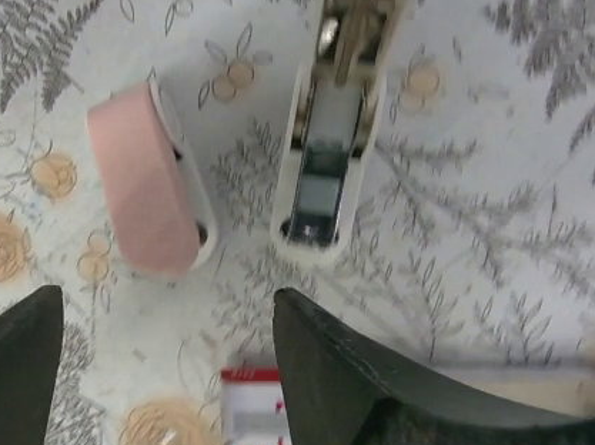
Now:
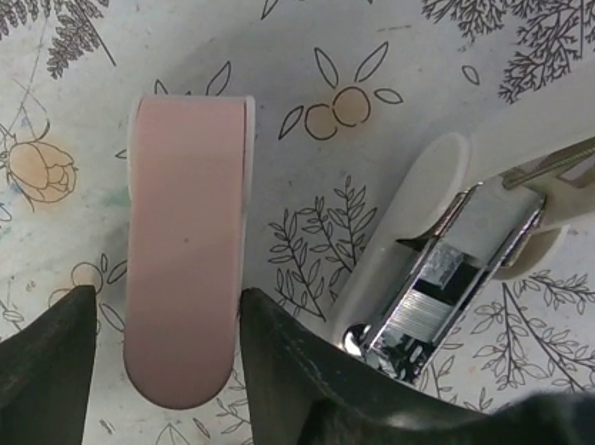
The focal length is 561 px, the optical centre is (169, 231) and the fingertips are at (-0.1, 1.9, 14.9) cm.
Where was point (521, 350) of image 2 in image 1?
[426, 214]
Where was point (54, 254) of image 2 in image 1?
[74, 230]
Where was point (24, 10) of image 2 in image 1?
[21, 75]
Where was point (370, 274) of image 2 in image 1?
[284, 180]
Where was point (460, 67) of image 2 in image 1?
[303, 26]
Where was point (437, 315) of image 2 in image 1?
[331, 192]
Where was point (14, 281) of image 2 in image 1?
[53, 257]
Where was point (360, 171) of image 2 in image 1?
[260, 115]
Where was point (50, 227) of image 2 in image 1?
[67, 212]
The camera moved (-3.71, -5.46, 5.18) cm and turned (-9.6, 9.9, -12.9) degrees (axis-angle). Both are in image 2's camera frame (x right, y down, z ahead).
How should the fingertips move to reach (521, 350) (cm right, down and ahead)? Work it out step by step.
Same point in image 1: (426, 214)
Lens distortion: small
With the camera's turn undone = (426, 214) rotated by (9.6, -9.9, 12.9) degrees = (327, 168)
Disparity in x = 327 - 521 = -194 px
Pixels from centre = 327 - 169 = 158 px
Depth = (focal length * move right - pixels from centre * move ahead) / disparity = (561 * (-3.71) - 158 * 5.18) / (-194) = (-2081.31 - 818.44) / (-194) = -2899.75 / (-194) = 14.9 cm
Right of the camera ~ 9.5 cm
Down from the camera ~ 3.2 cm
Offset = (right, down, depth) - fingertips = (9.5, 3.2, 14.9) - (-0.1, 1.9, 14.9) = (9.6, 1.3, 0.0) cm
Would closing now pinch that exact spot? no
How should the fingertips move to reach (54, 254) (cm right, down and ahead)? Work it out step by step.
Same point in image 1: (74, 230)
Lens distortion: small
With the camera's turn undone = (74, 230) rotated by (9.6, -9.9, 12.9) degrees = (-18, 99)
Disparity in y = 99 - 254 = -155 px
Pixels from centre = 99 - 231 = -132 px
Depth = (focal length * move down - pixels from centre * move ahead) / disparity = (561 * (-5.46) - (-132) * 5.18) / (-155) = (-3063.06 - (-683.76)) / (-155) = -2379.3 / (-155) = 15.4 cm
Right of the camera = (x - centre x) * depth / focal length = (54 - 169) * 15.4 / 561 = -3.2 cm
Down from the camera = (y - centre y) * depth / focal length = (254 - 231) * 15.4 / 561 = 0.6 cm
Offset = (right, down, depth) - fingertips = (-3.2, 0.6, 15.4) - (-0.1, 1.9, 14.9) = (-3.1, -1.3, 0.5) cm
Would closing now pinch that exact spot? maybe
